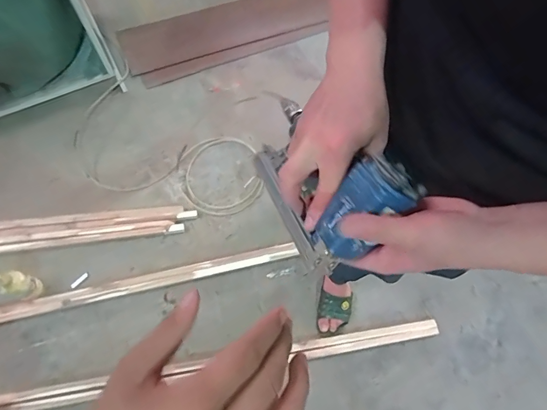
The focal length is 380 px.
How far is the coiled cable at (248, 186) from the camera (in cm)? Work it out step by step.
Edge pixels: (181, 184), (262, 184)
Real span ≈ 29.3 cm
Span in pixels = 262 − 181 = 81 px
Depth = focal length × real span ÷ span in pixels = 380 × 29.3 ÷ 81 = 137.5 cm
